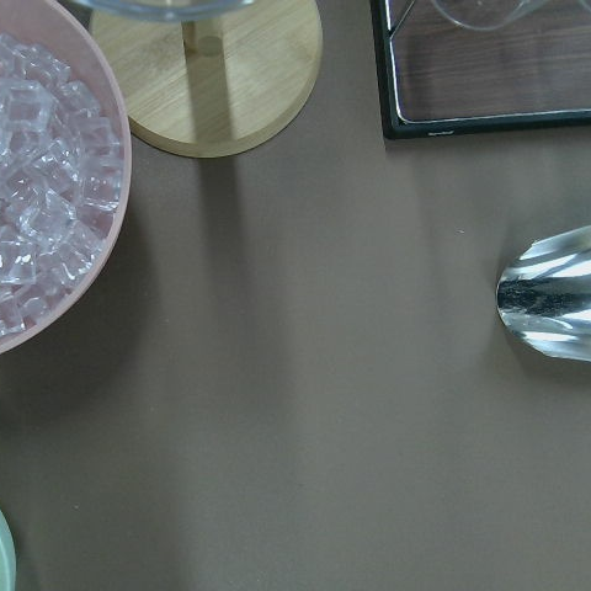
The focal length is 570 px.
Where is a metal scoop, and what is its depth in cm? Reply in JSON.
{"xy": [557, 308], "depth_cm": 34.6}
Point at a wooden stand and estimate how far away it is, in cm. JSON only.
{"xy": [206, 74], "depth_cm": 36.4}
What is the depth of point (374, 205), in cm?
37.1
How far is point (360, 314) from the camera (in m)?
0.37
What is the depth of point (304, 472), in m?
0.36
